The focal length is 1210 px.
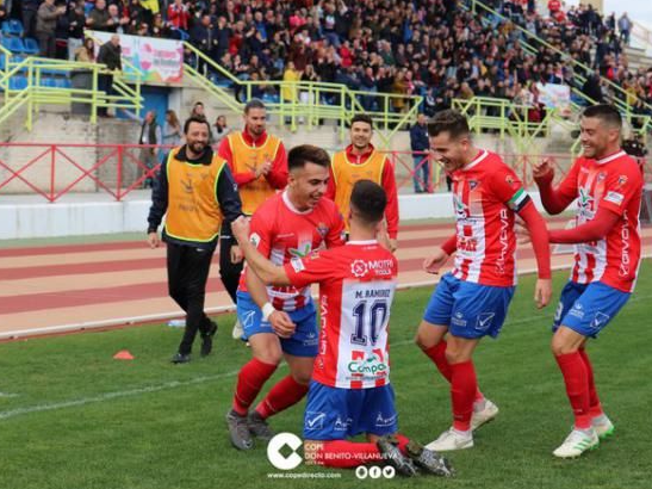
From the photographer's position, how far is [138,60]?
27.3m

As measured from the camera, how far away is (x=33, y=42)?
87.5ft

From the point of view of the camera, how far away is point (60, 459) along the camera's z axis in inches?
267

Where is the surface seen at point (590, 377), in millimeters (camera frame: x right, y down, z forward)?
(1613, 810, 7366)

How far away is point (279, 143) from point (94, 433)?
4558 millimetres

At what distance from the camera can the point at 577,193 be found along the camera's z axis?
24.8ft

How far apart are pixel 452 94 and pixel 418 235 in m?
12.7

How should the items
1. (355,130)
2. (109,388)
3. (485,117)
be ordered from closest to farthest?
(109,388)
(355,130)
(485,117)

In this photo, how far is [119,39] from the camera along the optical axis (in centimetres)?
2653

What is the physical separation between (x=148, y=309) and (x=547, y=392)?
18.6 ft

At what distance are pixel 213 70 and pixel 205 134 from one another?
832 inches

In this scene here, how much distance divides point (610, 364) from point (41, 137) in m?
17.1

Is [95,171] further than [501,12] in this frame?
No

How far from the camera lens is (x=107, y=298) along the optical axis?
1417cm

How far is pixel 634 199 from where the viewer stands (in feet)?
23.7

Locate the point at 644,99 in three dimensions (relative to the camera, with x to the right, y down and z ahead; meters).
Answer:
(12.55, -5.71, 47.66)

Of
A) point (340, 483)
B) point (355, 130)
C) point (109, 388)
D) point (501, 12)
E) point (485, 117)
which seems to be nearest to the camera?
point (340, 483)

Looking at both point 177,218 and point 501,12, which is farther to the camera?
point 501,12

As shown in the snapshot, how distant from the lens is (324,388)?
6288mm

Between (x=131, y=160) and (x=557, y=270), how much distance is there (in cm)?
932

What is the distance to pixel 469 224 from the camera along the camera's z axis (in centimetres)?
719

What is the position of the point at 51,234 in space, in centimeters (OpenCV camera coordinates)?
(-492, -18, 2176)
